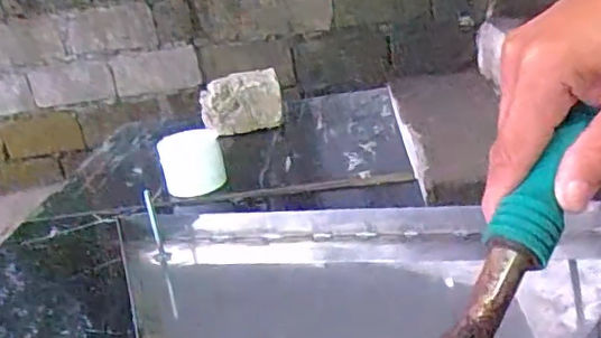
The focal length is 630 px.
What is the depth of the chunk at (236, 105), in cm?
84.8
